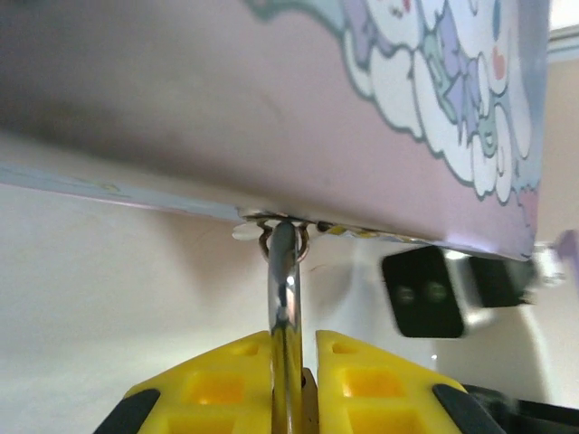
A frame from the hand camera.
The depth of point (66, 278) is 8.9 centimetres.
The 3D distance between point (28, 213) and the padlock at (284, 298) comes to 6.3 centimetres.
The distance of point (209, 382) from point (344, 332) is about 13.1 centimetres.
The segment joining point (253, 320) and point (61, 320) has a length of 6.8 centimetres.
